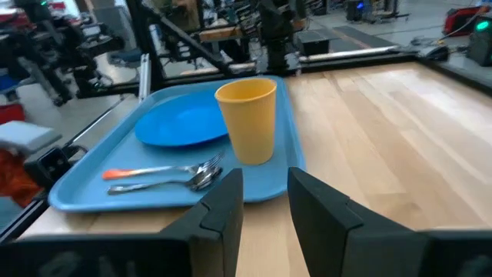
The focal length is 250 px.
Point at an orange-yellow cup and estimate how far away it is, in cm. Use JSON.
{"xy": [243, 119], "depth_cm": 31.6}
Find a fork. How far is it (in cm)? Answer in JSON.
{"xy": [111, 174], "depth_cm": 38.1}
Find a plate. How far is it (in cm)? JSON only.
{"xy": [183, 122], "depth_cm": 52.8}
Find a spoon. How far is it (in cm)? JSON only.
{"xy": [202, 180], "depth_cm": 32.4}
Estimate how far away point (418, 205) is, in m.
0.264
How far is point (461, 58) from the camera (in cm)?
317.7
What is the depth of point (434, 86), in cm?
51.6
